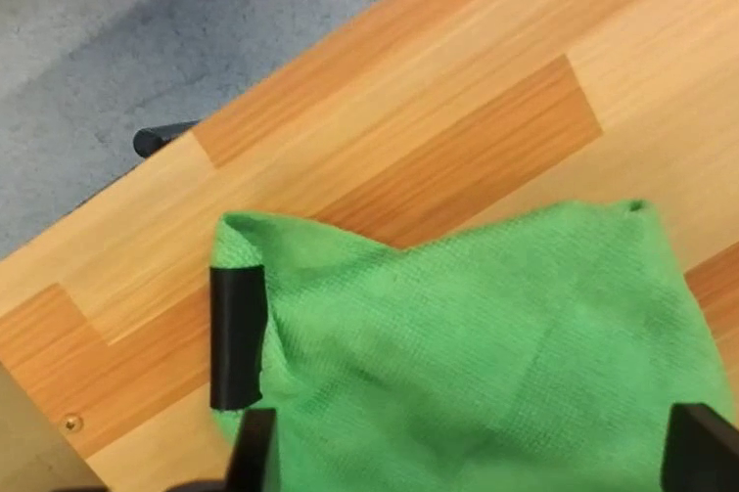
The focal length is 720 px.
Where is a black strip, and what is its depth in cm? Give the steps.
Location: (239, 287)
Edge pixels: (238, 268), (238, 409)
Span in pixels = 409 - 268 = 141 px
True span ≈ 4.9 cm
Distance from the camera = focal length × true span / span in pixels = 720 × 4.9 / 141 = 25.0 cm
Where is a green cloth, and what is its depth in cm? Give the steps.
Location: (486, 355)
Edge pixels: (262, 399), (729, 392)
Span in pixels = √((729 - 262)² + (399 - 392)²) = 467 px
True span ≈ 15.0 cm
Distance from the camera = focal length × true span / span in pixels = 720 × 15.0 / 467 = 23.1 cm
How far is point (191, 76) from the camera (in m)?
0.74
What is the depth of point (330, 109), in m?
0.23
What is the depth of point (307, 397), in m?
0.25
